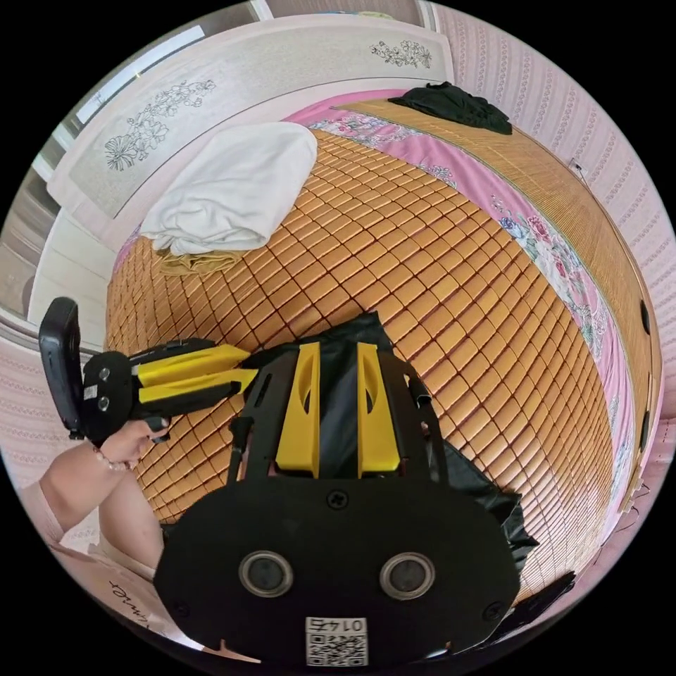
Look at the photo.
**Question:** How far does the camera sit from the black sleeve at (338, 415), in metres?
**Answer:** Approximately 0.186m.

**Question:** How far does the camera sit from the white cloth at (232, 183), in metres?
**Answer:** Maybe 0.177m.

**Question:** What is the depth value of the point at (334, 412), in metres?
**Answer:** Roughly 0.187m.

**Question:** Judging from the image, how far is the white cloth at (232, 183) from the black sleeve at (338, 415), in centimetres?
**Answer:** Just about 30.3cm.

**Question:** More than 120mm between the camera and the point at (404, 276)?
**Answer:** Yes.

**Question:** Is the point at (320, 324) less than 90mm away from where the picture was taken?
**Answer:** No.

